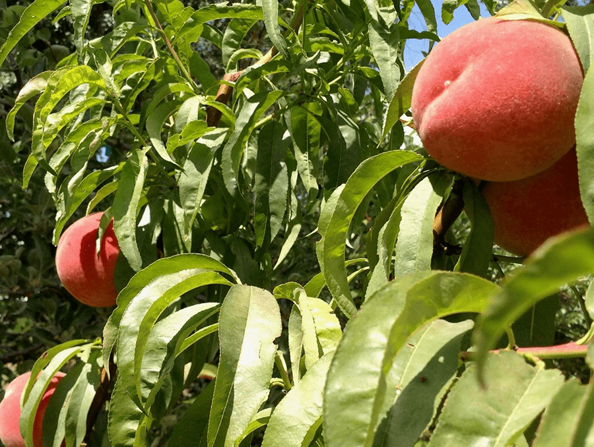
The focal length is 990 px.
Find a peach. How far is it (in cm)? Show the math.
Position in the image: (498, 99)
Opposite edges: (423, 144), (575, 53)
Apparent span = √((575 - 423)² + (144 - 53)²) = 177 px
Real span ≈ 7.2 cm
Distance = focal length · real span / apparent span = 990 · 7.2 / 177 = 40.3 cm
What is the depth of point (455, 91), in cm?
41.2
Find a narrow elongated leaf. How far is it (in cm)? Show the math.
Position in the image: (344, 217)
Opposite edges: (328, 287), (381, 153)
Apparent span = √((381 - 328)² + (287 - 153)²) = 144 px
Real span ≈ 6.4 cm
Distance = focal length · real span / apparent span = 990 · 6.4 / 144 = 44.0 cm
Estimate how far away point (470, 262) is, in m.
0.438
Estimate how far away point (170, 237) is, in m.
0.642
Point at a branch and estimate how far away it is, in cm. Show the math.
Position in the image: (540, 352)
Opposite edges: (460, 355), (587, 349)
Apparent span = √((587 - 460)² + (355 - 349)²) = 127 px
Real span ≈ 4.6 cm
Distance = focal length · real span / apparent span = 990 · 4.6 / 127 = 35.9 cm
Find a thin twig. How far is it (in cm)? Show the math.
Position in the image: (235, 75)
Opposite edges: (206, 122), (304, 1)
Apparent span = √((304 - 206)² + (122 - 1)²) = 156 px
Real span ≈ 10.7 cm
Distance = focal length · real span / apparent span = 990 · 10.7 / 156 = 67.9 cm
